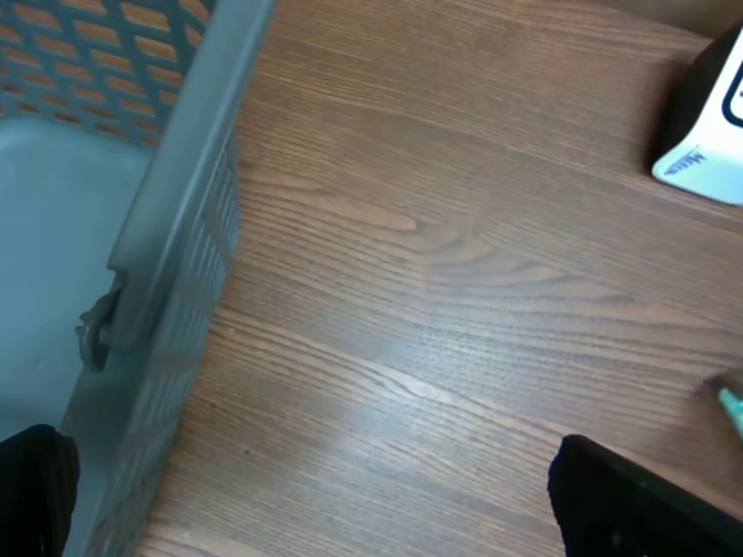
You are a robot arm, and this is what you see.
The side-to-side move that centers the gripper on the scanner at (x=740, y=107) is 312 millimetres to the right.
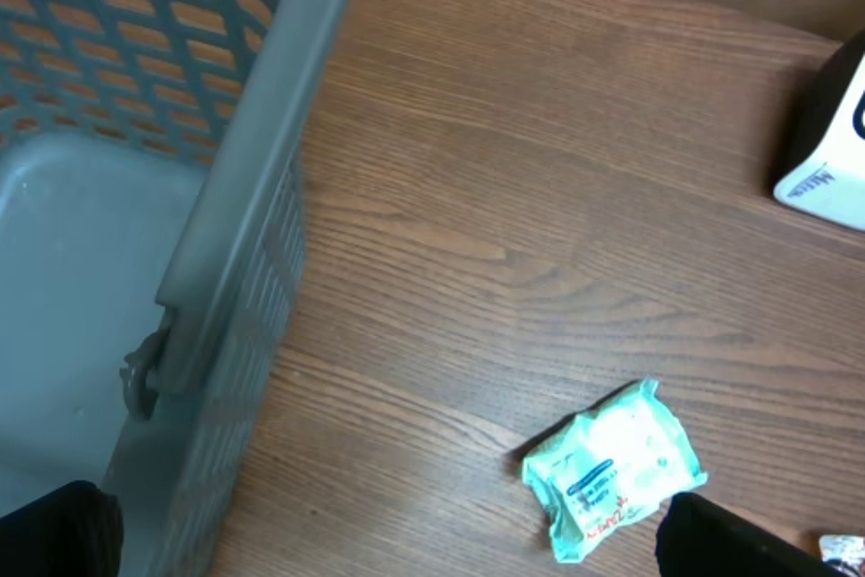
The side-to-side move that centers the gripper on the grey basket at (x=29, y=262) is 245 millimetres to the left.
